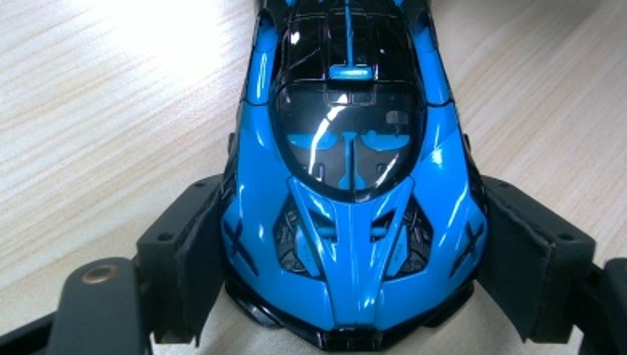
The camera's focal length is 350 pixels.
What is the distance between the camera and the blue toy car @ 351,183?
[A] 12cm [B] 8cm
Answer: B
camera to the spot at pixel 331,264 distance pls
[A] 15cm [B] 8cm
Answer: B
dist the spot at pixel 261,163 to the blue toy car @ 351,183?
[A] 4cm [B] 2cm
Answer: B
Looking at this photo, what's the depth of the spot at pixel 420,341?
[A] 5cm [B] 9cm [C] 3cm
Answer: B
